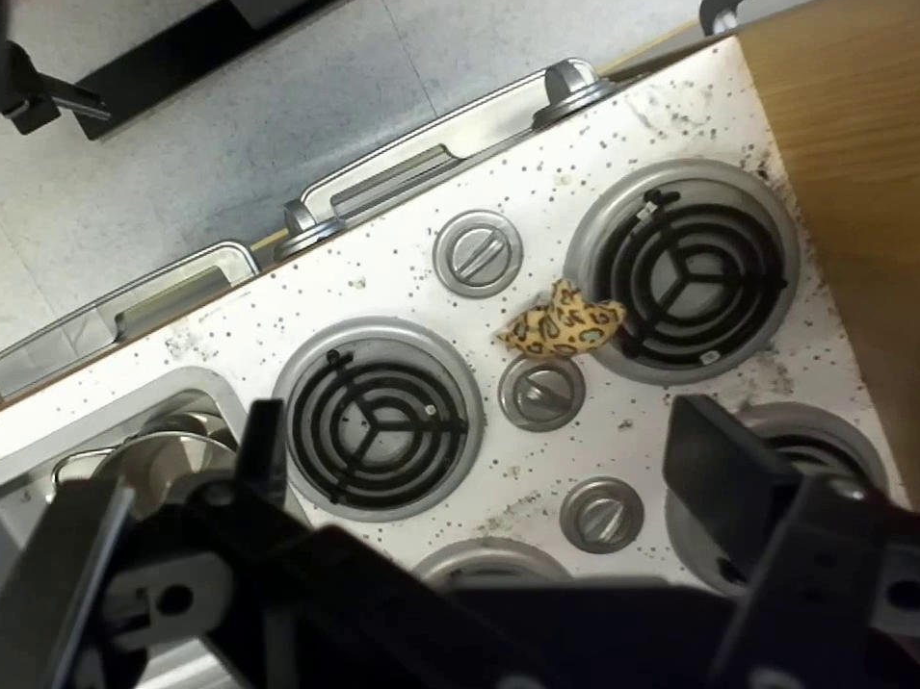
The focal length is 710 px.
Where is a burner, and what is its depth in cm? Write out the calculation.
Pixel: (379, 389)
Opposite edges: (363, 318), (400, 518)
Apparent size = sqrt((400 - 363)**2 + (518 - 318)**2) = 203 px
Physical size ~ 13.1 cm
Distance from the camera = focal length * physical size / apparent size = 710 * 13.1 / 203 = 45.8 cm
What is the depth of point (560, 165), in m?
0.410
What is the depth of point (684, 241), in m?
0.400
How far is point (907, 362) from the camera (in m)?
0.364
